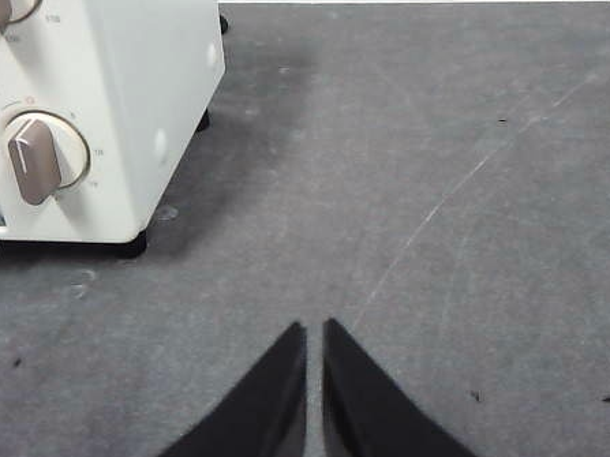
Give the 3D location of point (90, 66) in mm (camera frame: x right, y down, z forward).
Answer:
(-84, -64, 240)

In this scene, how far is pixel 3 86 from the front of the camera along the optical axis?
9.78 inches

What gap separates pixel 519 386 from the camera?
25.5 cm

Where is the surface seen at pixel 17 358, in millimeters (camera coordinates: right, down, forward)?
(-126, 56, 275)

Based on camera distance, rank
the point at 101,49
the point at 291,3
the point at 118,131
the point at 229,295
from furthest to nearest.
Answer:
1. the point at 291,3
2. the point at 229,295
3. the point at 118,131
4. the point at 101,49

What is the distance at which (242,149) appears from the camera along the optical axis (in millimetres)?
418

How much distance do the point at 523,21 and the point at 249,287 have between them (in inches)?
18.03

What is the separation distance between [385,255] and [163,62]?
152 millimetres

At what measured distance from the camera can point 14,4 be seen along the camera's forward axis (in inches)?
8.83

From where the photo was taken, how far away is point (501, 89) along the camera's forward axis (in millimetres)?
486

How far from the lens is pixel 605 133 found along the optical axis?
0.423 metres

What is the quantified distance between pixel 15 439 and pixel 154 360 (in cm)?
5.9

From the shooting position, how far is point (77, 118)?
255 mm

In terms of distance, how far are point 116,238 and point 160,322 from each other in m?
0.045

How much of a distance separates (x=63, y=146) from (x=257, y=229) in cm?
11.8

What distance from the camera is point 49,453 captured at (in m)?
0.238

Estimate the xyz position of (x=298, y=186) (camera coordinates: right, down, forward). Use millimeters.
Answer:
(-4, -26, 380)

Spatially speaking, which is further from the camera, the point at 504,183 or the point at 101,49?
the point at 504,183

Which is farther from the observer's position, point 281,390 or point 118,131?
point 118,131

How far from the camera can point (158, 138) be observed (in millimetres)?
310

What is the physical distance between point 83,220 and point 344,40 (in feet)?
1.217

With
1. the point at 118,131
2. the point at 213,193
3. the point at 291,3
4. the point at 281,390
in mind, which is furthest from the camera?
the point at 291,3

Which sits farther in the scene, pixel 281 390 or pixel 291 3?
pixel 291 3
